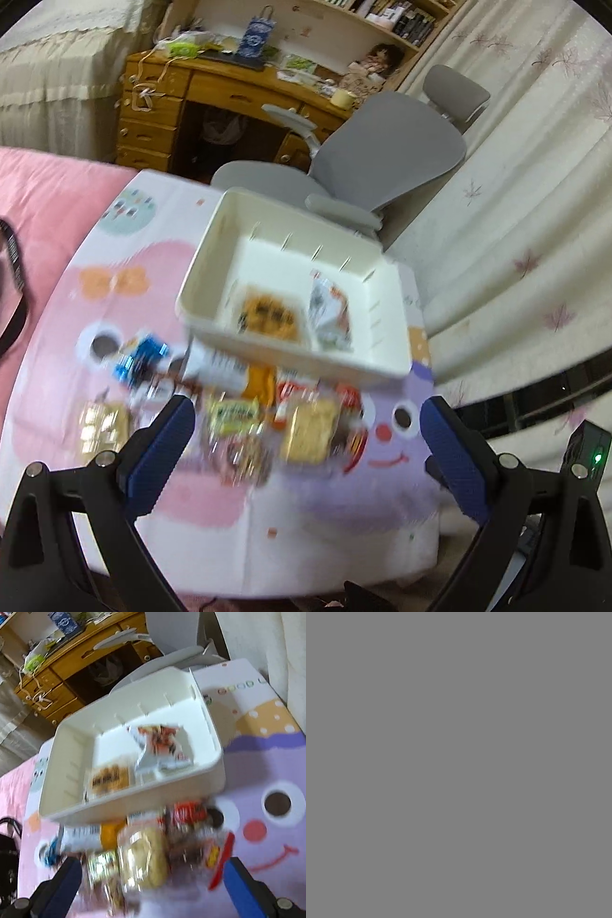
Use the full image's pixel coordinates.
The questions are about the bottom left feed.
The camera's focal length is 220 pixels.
For this photo, is the orange-brown cookie pack at pixel (109,777) or the white plastic bin at pixel (67,756) closer to the camera?
the orange-brown cookie pack
Where along the depth axis is point (4,696), counting from the camera, in centimetres?
124 centimetres
Distance from camera: which is greater, point (263,663) or the cartoon-print table at pixel (292,840)?
point (263,663)
Could you check which is nearer to the camera, point (105,791) or the pale yellow wrapped pastry at pixel (144,858)?
the pale yellow wrapped pastry at pixel (144,858)
Tell me how far into the scene point (196,760) sits, measured from the camera. Answer in centimetres.
35 centimetres
closer to camera: point (264,867) or point (81,707)?
point (264,867)
Tell me how far into the scene point (137,768) sits, measured from the camera. Answer in centimetres.
35 centimetres
